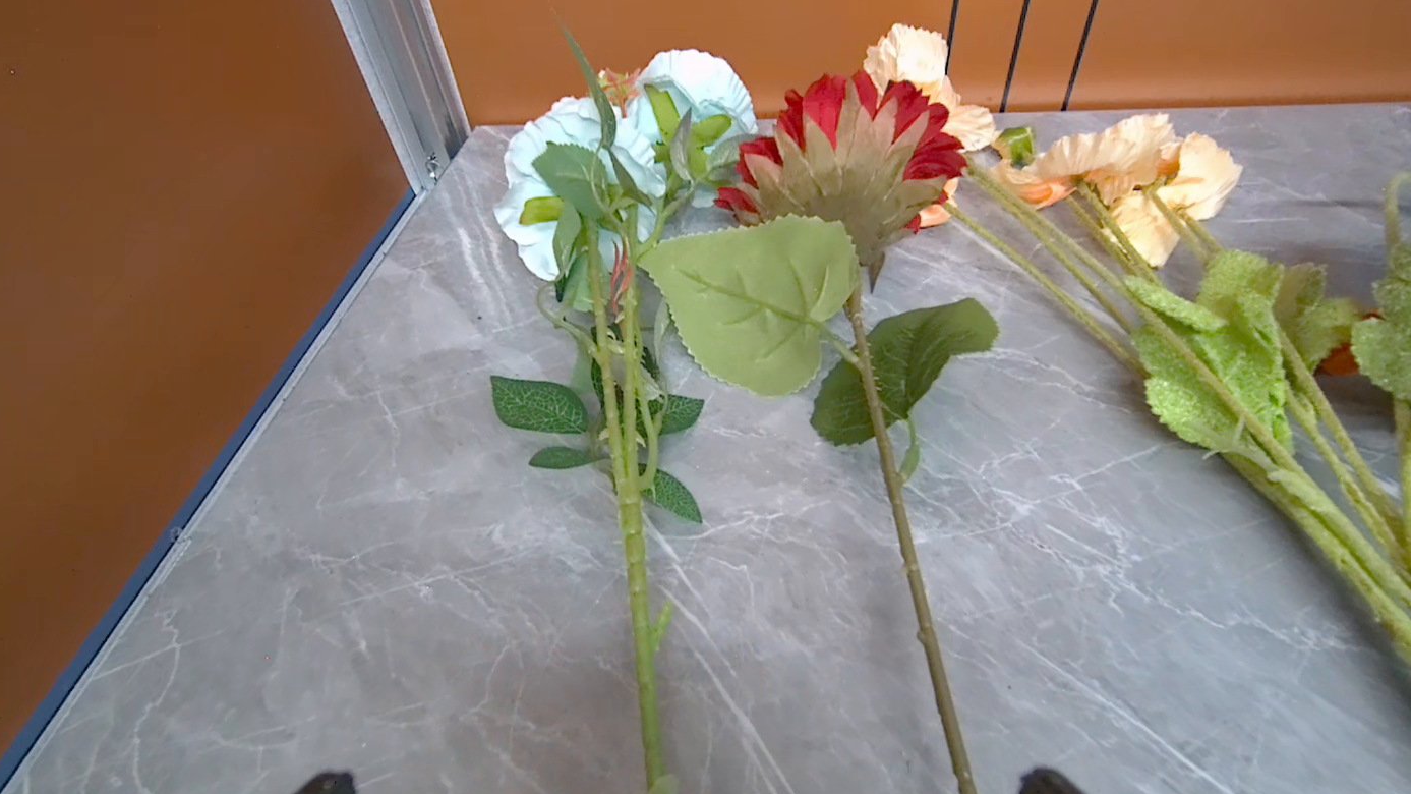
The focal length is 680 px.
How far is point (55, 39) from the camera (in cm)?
25.2
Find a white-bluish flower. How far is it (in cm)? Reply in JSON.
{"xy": [554, 169], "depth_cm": 29.3}
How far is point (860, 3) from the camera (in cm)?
39.4
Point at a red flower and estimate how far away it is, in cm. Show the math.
Location: (855, 149)
Endpoints: (773, 128), (932, 204)
Size in pixels = √((932 − 773)² + (204 − 128)²) = 176 px
Actual size ≈ 7.0 cm
Depth = focal length × actual size ÷ size in pixels = 680 × 7.0 ÷ 176 = 27.0 cm
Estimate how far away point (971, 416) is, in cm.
25.4
